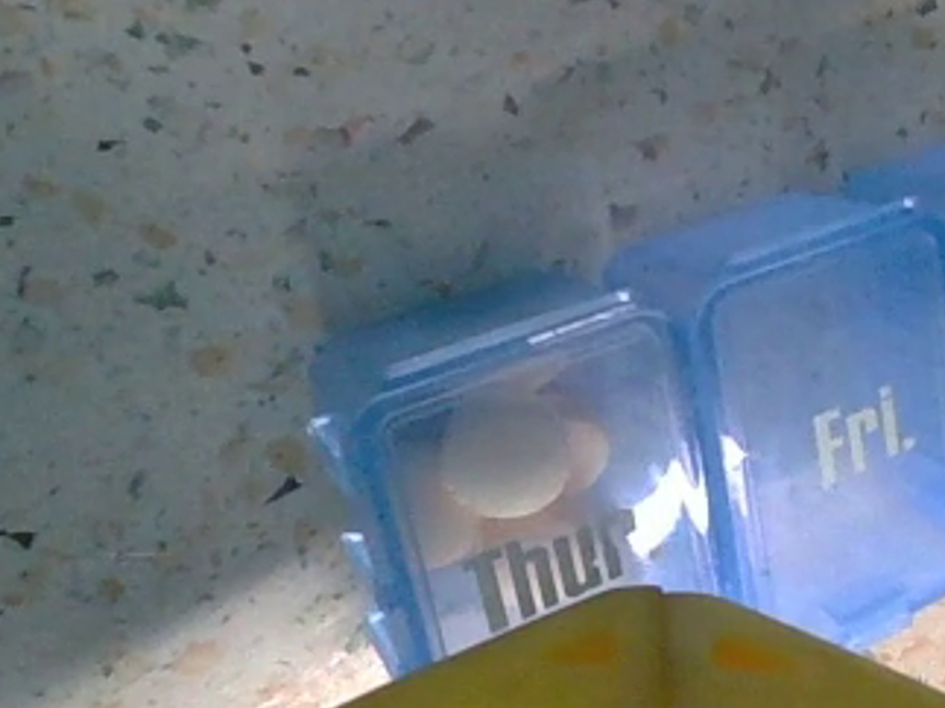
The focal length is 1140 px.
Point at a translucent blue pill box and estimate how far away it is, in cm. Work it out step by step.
Location: (504, 431)
Endpoints: (349, 506), (691, 415)
Span in the image = √((691 − 349)² + (506 − 415)²) = 354 px
Physical span ≈ 2.9 cm
Distance = focal length × physical span / span in the image = 1140 × 2.9 / 354 = 9.3 cm
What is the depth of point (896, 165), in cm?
12.6
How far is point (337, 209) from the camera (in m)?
0.10
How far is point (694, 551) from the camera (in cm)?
10.2
